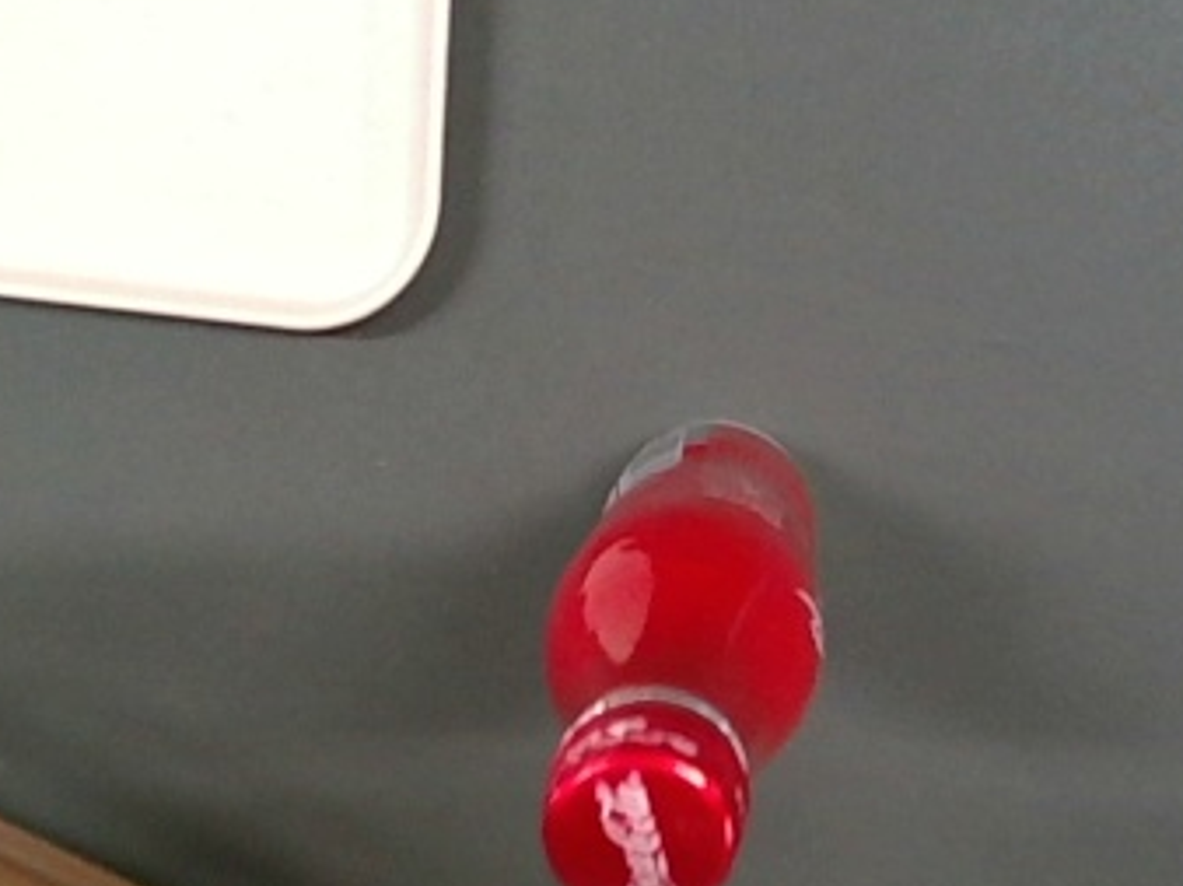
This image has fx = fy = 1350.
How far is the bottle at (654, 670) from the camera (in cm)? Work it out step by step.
Physical size ≈ 4.7 cm
Opposite edges: (546, 668), (816, 673)
Apparent size = √((816 − 546)² + (673 − 668)²) = 270 px
Depth = focal length × physical size ÷ apparent size = 1350 × 4.7 ÷ 270 = 23.5 cm
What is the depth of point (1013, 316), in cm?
33.8
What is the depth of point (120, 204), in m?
0.331
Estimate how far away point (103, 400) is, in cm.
34.5
